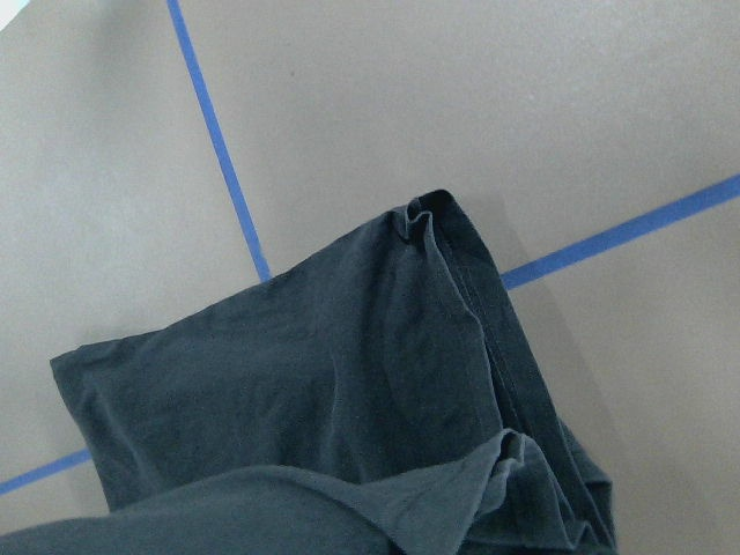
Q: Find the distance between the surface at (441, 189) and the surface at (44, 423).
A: 395 millimetres.
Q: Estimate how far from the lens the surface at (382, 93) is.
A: 338 millimetres.
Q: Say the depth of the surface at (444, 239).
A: 304 millimetres.
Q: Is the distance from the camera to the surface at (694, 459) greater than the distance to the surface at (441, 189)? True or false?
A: False.
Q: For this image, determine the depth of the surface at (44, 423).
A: 459 millimetres.
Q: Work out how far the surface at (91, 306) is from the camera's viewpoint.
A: 440 millimetres.
